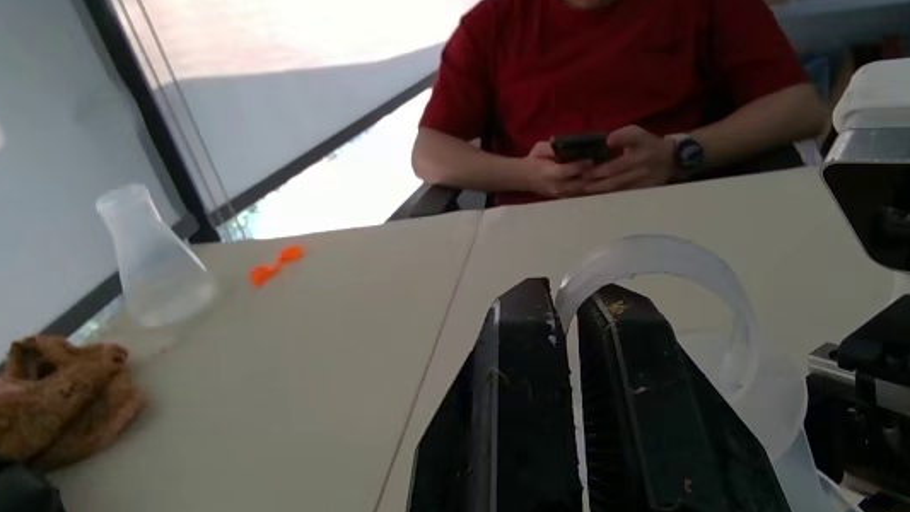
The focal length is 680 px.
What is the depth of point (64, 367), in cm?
58.4
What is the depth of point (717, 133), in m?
0.997
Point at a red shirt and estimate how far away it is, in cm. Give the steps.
Position in the image: (688, 46)
Edge pixels: (438, 78), (779, 28)
Apparent span = sqrt((779 - 438)**2 + (78 - 28)**2) = 345 px
Actual span ~ 56.4 cm
Depth = focal length * actual span / apparent span = 680 * 56.4 / 345 = 111.2 cm
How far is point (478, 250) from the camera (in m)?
0.686
